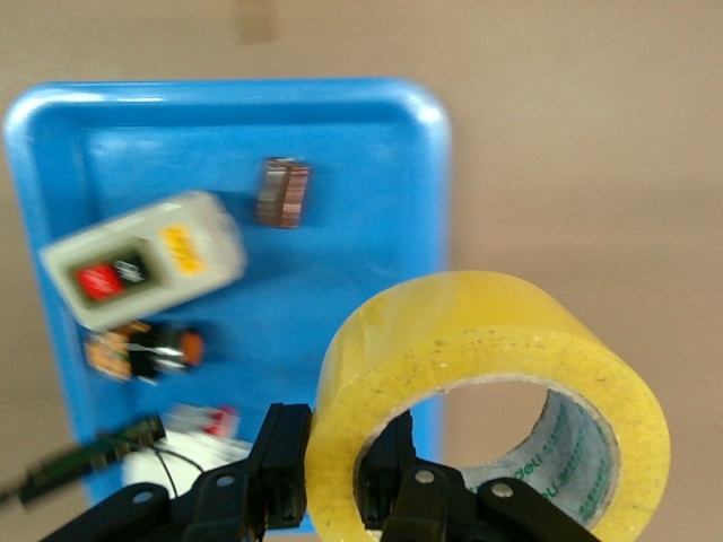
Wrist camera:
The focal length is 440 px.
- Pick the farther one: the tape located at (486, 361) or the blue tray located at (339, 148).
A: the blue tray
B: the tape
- A
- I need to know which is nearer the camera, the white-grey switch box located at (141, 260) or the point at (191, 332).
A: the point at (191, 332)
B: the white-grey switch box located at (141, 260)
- B
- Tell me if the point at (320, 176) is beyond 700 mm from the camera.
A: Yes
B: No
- B
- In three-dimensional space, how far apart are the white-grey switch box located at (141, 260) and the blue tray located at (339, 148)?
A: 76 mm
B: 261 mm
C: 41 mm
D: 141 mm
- D
